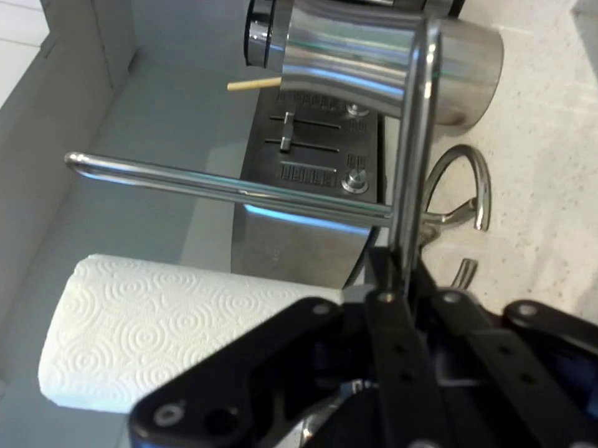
### From the viewpoint of this shot, is the spot at pixel (95,89) under 2000 millimetres away?
Yes.

### Need depth of the spot at pixel (431,242) from the camera. [mm] Number only.
411

### Estimate the camera's range to the spot at pixel (88,431). [mm] Number only.
648

### How far away does the spot at pixel (215,63) sit from the point where this was shot, in mm? Number only.
1031

